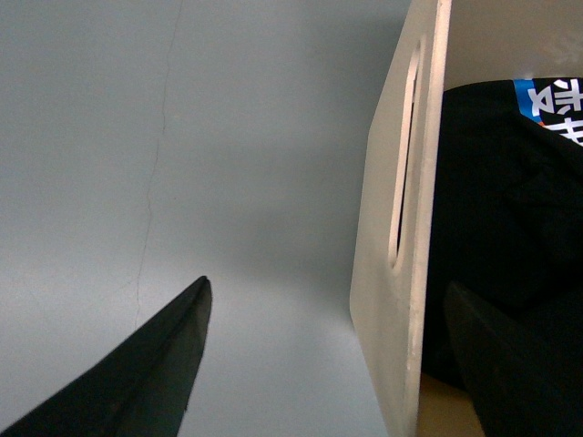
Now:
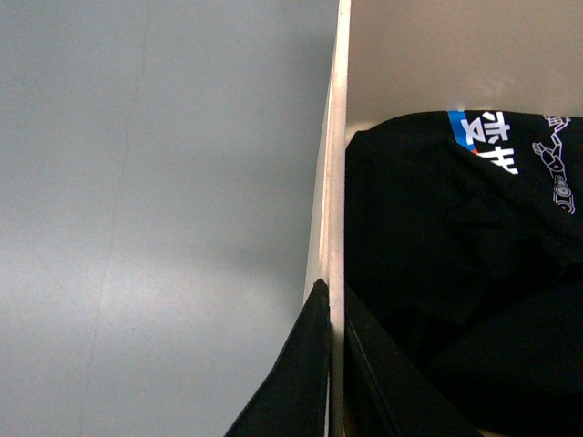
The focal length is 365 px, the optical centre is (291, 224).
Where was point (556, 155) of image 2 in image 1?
out of view
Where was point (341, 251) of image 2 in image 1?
moved
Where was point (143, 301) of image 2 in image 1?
hidden
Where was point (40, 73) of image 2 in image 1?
[40, 122]
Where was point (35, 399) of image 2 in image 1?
out of view
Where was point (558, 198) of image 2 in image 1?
out of view
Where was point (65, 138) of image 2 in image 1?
[69, 196]
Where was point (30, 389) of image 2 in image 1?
out of view
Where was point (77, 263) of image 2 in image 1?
[90, 339]
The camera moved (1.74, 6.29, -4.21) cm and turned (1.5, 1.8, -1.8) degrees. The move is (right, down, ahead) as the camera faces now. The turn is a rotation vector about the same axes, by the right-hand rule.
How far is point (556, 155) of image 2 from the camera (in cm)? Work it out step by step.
In image 1: out of view, so can't triangulate
Estimated depth ≈ 27.8 cm
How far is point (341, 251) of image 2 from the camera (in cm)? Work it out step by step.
In image 1: it moved, so can't triangulate
Estimated depth ≈ 8.8 cm
